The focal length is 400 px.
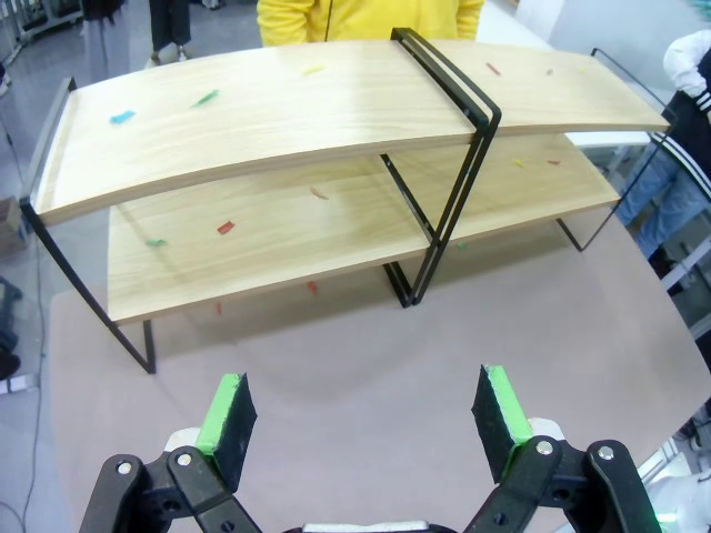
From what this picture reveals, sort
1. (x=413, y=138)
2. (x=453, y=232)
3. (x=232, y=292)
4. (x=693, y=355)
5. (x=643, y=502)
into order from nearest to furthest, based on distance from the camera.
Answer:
(x=643, y=502)
(x=413, y=138)
(x=232, y=292)
(x=453, y=232)
(x=693, y=355)

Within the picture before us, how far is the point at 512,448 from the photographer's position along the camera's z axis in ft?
0.31

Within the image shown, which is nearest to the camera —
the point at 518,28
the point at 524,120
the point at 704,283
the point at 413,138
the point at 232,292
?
the point at 413,138

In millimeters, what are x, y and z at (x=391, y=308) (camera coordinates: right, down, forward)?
(57, 56, 631)

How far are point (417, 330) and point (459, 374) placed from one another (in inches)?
3.73

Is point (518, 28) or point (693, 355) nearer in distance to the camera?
point (693, 355)

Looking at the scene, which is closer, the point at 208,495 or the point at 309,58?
the point at 208,495

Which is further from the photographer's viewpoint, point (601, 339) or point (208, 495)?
point (601, 339)

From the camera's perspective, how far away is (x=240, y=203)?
0.51 metres

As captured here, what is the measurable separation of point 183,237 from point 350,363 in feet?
0.95

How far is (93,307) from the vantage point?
365mm

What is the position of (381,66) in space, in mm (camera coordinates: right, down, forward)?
(29, -225, 401)

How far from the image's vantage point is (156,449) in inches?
18.44

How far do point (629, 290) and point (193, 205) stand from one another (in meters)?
0.82

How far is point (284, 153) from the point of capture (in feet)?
1.01

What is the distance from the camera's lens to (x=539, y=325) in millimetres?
640

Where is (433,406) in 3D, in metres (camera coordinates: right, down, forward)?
(0.113, 0.193, 0.550)

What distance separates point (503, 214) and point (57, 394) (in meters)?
0.73

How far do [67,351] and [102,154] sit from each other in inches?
15.85

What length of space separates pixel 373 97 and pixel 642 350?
2.230ft

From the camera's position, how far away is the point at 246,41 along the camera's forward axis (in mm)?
2274

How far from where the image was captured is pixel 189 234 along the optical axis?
475 mm

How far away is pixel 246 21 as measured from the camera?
2471 millimetres
